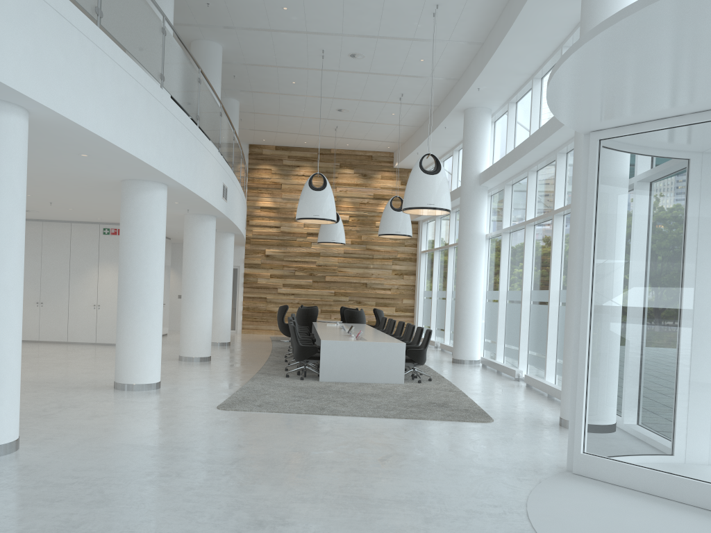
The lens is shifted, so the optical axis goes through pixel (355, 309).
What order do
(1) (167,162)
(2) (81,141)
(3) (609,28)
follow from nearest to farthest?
(3) (609,28) → (2) (81,141) → (1) (167,162)

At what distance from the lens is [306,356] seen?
1089cm

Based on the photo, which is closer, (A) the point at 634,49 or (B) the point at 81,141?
(A) the point at 634,49

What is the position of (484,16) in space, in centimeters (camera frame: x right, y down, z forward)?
(233, -531, 1115)

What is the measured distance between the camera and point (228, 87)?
1568 centimetres

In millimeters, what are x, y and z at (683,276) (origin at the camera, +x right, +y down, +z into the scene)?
(2657, -264, 4986)

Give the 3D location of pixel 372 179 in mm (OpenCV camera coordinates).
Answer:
(608, -4636, 21992)

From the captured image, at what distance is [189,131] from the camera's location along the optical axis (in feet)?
31.5

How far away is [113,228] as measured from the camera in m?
15.5

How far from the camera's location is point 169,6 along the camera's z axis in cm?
914

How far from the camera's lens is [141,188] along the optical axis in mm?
8993

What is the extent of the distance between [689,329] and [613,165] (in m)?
1.57

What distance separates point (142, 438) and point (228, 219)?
321 inches

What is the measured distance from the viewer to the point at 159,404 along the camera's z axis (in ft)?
26.5

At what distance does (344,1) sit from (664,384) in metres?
8.76

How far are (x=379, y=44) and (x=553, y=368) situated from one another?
24.1 feet

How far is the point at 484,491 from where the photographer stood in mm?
5035

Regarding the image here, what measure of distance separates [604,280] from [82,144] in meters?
5.65

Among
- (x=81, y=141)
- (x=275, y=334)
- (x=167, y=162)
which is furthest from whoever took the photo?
(x=275, y=334)

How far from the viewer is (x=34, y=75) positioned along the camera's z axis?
5.24 m

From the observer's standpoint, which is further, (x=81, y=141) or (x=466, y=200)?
(x=466, y=200)

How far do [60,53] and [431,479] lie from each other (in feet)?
16.6

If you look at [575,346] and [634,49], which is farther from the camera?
[575,346]
